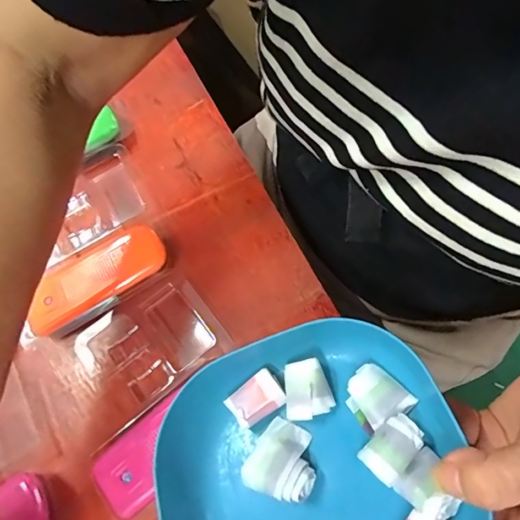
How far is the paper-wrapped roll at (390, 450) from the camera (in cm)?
21.6
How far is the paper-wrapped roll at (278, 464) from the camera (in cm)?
22.2
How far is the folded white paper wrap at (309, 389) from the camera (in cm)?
23.7
